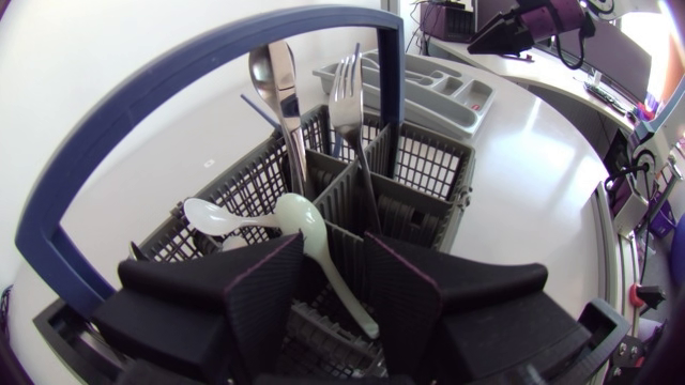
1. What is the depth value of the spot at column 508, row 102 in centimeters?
49.1 cm.
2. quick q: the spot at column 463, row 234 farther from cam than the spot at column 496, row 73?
No.
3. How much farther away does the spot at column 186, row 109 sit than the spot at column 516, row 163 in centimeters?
22.9 cm.
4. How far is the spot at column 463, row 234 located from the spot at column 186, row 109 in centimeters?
66.4 cm.
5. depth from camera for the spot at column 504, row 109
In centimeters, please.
45.9 cm.
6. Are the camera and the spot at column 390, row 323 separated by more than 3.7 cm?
Yes.
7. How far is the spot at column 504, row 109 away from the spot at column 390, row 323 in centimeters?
59.0 cm.
